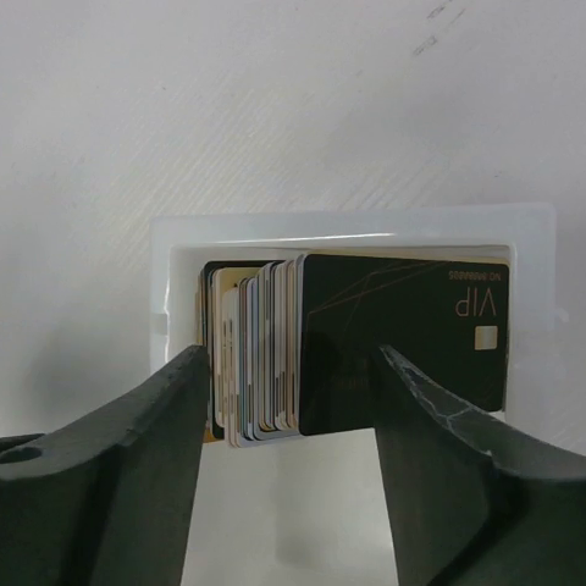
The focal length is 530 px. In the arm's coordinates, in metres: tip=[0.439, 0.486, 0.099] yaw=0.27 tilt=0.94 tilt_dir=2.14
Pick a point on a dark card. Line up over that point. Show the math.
Dark card: at (423, 305)
Where the gripper would land: (294, 352)
Gap right in the image ≈ 0.033 m
Gap up in the image ≈ 0.014 m
Image right, in the arm's axes = (cos(yaw), sin(yaw)) = (cos(0.27), sin(0.27)) = (0.964, 0.267)
Image up, in the arm's axes = (-sin(yaw), cos(yaw)) = (-0.267, 0.964)
Move = gap right * image right + gap up * image up = 0.033 * (0.964, 0.267) + 0.014 * (-0.267, 0.964) = (0.028, 0.022) m
Target = tip + move = (0.439, 0.486) + (0.028, 0.022) = (0.467, 0.508) m
Distance to move = sqrt(0.028^2 + 0.022^2) = 0.036 m
Lined up before the move (within 0.02 m)? 0.036 >= 0.02, so no
